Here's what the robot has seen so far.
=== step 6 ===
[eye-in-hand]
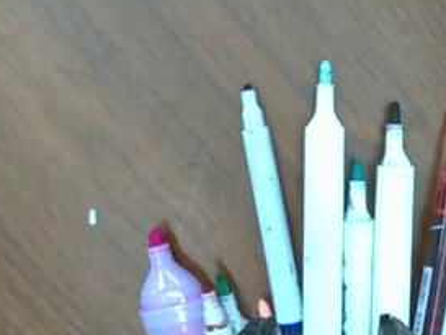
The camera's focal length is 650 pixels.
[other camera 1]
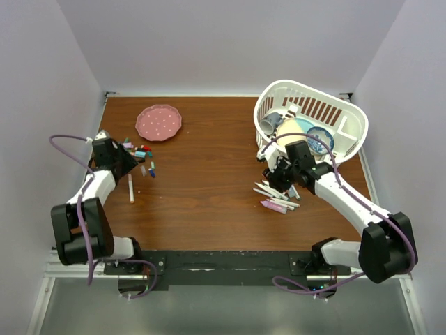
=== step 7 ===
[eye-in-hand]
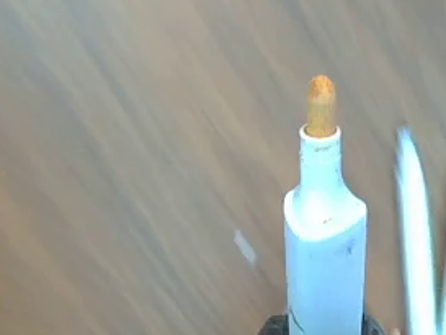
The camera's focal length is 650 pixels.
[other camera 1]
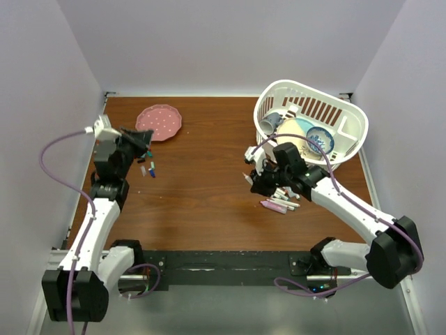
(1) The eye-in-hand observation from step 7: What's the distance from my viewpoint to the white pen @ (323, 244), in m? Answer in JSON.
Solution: {"estimate_m": 0.091}
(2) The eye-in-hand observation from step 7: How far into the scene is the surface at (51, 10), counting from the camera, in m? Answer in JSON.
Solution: {"estimate_m": 0.234}
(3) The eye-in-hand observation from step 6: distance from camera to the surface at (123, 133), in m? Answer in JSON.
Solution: {"estimate_m": 0.224}
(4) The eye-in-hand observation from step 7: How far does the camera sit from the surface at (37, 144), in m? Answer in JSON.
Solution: {"estimate_m": 0.237}
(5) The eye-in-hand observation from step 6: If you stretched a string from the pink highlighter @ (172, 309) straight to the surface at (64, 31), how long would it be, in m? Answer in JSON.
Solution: {"estimate_m": 0.096}
